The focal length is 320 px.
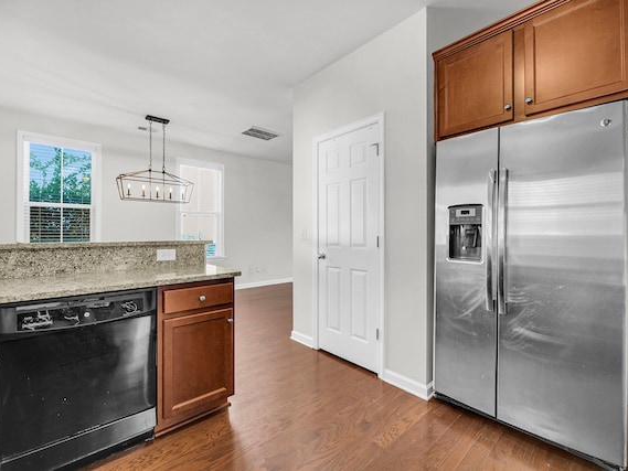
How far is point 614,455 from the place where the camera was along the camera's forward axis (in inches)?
61.0

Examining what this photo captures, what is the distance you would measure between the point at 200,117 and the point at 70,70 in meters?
1.61

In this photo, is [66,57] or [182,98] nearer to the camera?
[66,57]

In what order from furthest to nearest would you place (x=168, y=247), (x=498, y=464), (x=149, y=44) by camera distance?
(x=149, y=44)
(x=168, y=247)
(x=498, y=464)

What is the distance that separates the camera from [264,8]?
2371 millimetres

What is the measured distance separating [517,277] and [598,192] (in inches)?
22.9

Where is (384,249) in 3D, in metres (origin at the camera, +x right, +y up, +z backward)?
(0.58, -0.12, -2.63)

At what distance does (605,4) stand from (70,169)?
6130mm

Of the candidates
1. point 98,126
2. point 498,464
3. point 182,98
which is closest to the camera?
point 498,464

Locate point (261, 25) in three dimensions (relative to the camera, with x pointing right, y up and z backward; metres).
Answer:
(-0.43, 1.70, -2.57)

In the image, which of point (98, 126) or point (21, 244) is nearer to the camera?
point (21, 244)

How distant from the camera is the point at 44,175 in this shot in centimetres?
466

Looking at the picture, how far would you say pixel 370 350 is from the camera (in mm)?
2751

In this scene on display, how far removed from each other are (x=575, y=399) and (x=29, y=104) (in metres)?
6.18

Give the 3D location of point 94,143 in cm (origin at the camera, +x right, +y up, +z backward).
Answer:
(-346, 144, -500)

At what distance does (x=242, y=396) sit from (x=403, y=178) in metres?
2.05

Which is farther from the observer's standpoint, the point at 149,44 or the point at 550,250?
the point at 149,44

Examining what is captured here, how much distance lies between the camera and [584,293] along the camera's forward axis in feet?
5.38

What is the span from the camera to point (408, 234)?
8.09 feet

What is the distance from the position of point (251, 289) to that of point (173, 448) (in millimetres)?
4901

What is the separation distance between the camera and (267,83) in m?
3.54

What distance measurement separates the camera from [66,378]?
5.09 feet

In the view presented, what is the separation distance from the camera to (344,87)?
9.81ft
